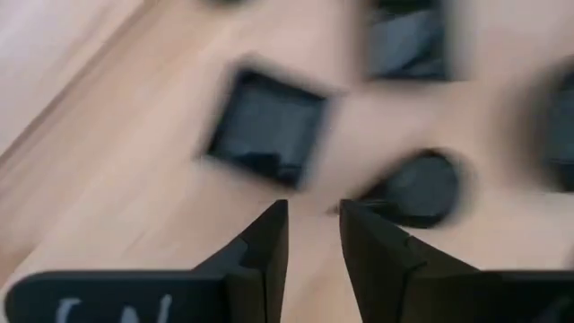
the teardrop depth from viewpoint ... 18.2 cm
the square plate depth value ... 17.8 cm
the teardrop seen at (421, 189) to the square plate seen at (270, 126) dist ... 10.3 cm
